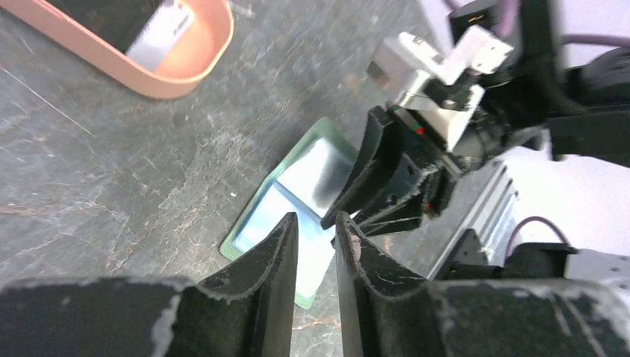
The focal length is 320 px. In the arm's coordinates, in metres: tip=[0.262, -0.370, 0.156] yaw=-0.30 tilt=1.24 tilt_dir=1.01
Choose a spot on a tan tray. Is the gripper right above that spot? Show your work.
Tan tray: pixel (189, 62)
Spot straight below the gripper: (212, 241)
Error right in the image ≈ -0.036 m
Error up in the image ≈ 0.146 m
Image right, in the arm's axes = (cos(yaw), sin(yaw)) = (cos(-0.30), sin(-0.30)) = (0.955, -0.296)
Image up, in the arm's axes = (-sin(yaw), cos(yaw)) = (0.296, 0.955)
Move = error right × image right + error up × image up = -0.036 × (0.955, -0.296) + 0.146 × (0.296, 0.955) = (0.009, 0.150) m
New position = tip + move = (0.262, -0.370) + (0.009, 0.150) = (0.271, -0.220) m
Length of the move = √(0.009² + 0.150²) = 0.150 m
Lined up (within 0.02 m)? 0.150 ≥ 0.02, so no
